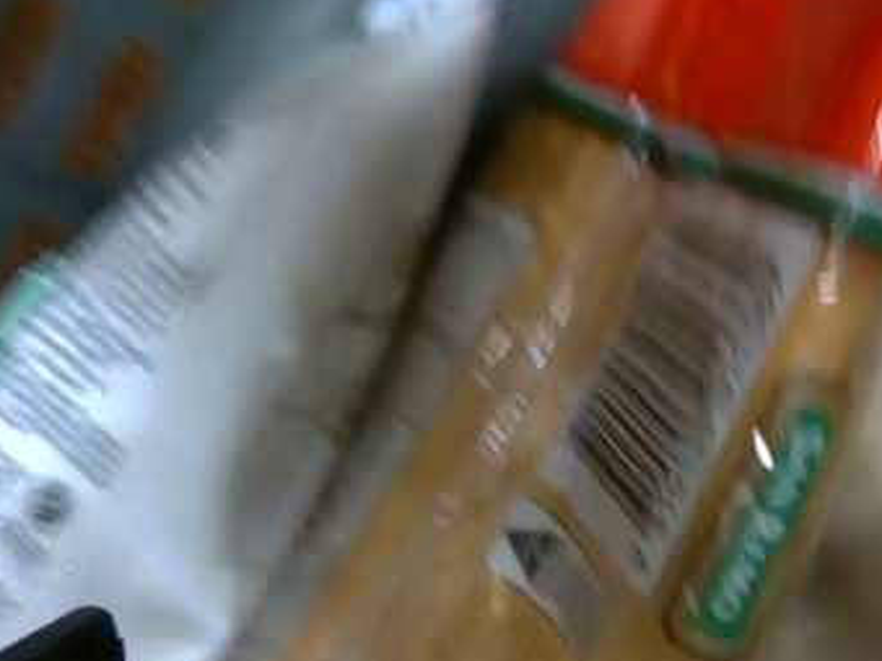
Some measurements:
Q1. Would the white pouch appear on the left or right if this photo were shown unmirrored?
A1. Left.

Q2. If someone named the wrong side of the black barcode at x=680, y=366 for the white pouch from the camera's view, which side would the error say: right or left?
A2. Right.

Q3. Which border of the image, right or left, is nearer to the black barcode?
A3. Right.

